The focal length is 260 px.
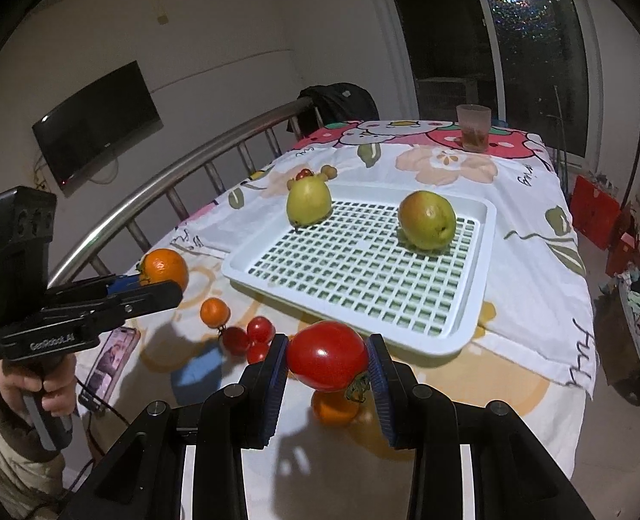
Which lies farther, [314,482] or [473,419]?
[314,482]

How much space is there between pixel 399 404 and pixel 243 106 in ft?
7.12

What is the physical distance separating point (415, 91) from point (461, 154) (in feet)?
6.00

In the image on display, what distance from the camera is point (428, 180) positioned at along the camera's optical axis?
1.476 feet

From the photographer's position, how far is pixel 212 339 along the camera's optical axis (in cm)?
29.4

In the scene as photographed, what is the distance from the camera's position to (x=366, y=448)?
16.5 cm

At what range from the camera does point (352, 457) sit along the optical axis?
0.16m

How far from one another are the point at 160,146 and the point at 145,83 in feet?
1.58

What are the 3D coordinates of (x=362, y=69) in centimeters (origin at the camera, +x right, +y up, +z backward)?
(33.5, 156.2, -171.8)

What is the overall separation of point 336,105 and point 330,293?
3.060ft

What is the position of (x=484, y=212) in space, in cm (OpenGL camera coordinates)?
(21.9, 6.6, -30.0)

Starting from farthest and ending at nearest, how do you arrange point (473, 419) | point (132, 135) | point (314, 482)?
point (132, 135) > point (314, 482) > point (473, 419)

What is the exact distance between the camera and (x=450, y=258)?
0.900ft

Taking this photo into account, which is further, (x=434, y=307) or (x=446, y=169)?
(x=446, y=169)

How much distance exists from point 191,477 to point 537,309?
37.9 cm

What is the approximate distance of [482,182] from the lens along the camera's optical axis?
399 mm

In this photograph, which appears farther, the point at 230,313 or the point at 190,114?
the point at 190,114

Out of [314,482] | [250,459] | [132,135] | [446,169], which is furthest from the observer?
[132,135]

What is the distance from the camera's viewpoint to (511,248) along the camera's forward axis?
0.874 ft

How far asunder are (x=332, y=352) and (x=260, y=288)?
7.77 inches

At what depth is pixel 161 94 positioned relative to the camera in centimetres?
123.1

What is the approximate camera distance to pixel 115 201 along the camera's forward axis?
1232mm

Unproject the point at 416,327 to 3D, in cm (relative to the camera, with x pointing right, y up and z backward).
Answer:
(9.0, -6.2, -22.7)
